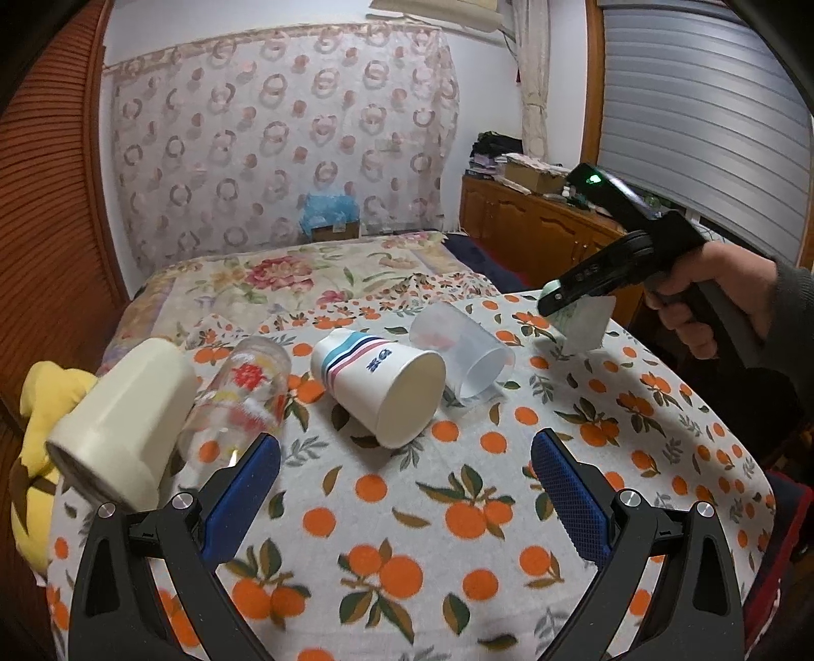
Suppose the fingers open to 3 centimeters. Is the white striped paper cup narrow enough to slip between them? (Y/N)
N
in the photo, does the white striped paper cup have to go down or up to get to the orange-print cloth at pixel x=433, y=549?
down
